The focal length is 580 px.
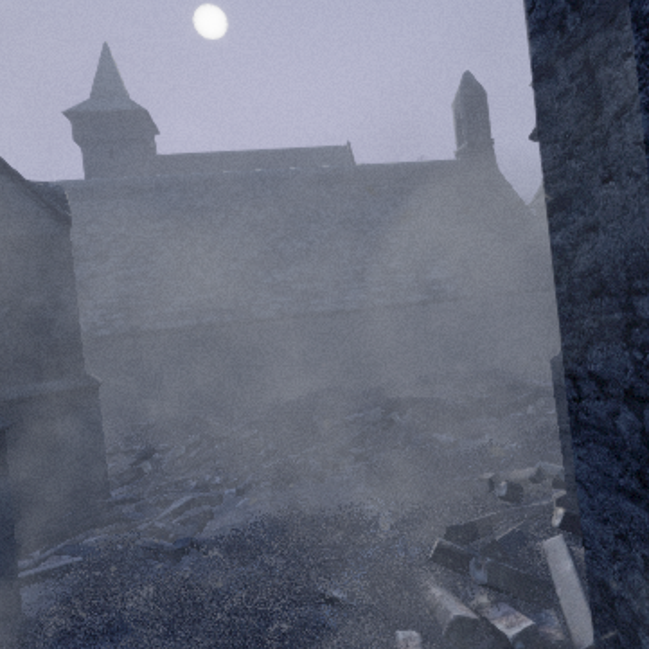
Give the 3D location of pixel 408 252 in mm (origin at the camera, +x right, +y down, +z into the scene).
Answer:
(3278, -2731, 21253)

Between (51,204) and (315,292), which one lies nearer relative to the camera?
(51,204)

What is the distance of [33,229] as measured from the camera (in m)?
9.32

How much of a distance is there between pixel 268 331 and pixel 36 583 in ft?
40.1

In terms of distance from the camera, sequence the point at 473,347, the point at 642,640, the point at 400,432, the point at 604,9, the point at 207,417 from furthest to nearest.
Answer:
1. the point at 473,347
2. the point at 207,417
3. the point at 400,432
4. the point at 642,640
5. the point at 604,9

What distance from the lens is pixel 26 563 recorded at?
8.40 m

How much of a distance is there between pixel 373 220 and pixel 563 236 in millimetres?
20670

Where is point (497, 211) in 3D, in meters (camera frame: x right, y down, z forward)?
(7.31, -4.78, 23.08)

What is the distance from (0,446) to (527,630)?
5216mm

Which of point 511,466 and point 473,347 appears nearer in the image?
point 511,466

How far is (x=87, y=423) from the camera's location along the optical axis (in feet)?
31.3

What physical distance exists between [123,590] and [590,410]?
5953 mm

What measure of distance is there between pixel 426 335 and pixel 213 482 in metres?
10.6

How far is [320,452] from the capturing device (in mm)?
11772

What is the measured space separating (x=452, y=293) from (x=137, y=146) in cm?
2415

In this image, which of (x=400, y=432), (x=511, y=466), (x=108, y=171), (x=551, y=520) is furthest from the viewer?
(x=108, y=171)

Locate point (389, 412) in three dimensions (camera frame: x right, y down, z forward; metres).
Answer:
(1.56, 1.98, 13.12)

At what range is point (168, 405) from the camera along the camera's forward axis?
19.1 metres

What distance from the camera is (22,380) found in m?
9.22

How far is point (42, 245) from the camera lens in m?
9.37

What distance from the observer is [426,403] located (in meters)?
13.0

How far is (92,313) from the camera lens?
1938 cm
